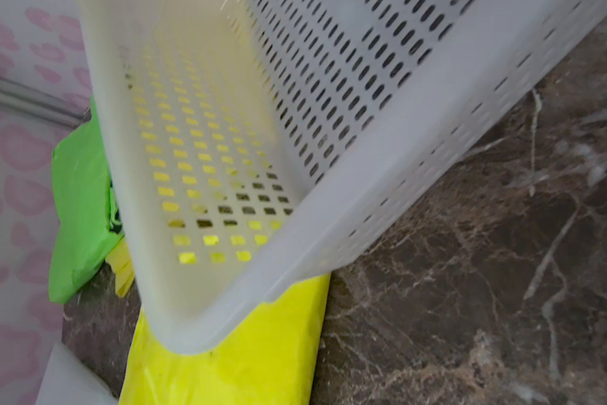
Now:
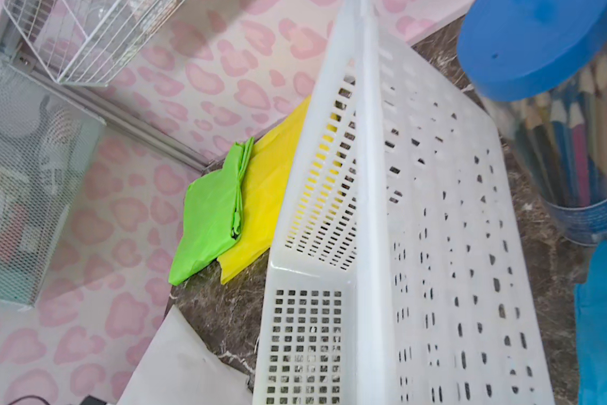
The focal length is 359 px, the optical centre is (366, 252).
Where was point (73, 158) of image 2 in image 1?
out of view
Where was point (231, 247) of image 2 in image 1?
[116, 244]
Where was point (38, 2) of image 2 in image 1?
out of view
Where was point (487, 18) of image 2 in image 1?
out of view
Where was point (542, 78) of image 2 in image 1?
out of view
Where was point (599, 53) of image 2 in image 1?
out of view
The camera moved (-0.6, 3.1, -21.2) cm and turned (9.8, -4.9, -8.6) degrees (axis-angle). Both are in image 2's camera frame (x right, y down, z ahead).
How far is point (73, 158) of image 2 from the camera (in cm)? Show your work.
Match in image 1: out of view, so can't triangulate
Estimated depth ≈ 64.0 cm
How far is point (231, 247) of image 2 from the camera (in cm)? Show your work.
Match in image 1: (116, 244)
Lens distortion: small
Corrected for the turn = (116, 244) rotated by (-9.8, 4.9, 8.6) degrees = (158, 271)
Shift in x = 158 - 231 = -73 px
Pixels from centre = 158 - 366 = -208 px
Depth = (focal length * move right - pixels from centre * move ahead) / shift = (359 * (-0.6) - (-208) * (-21.2)) / (-73) = (-215.4 - 4409.6) / (-73) = -4625 / (-73) = 63.4 cm
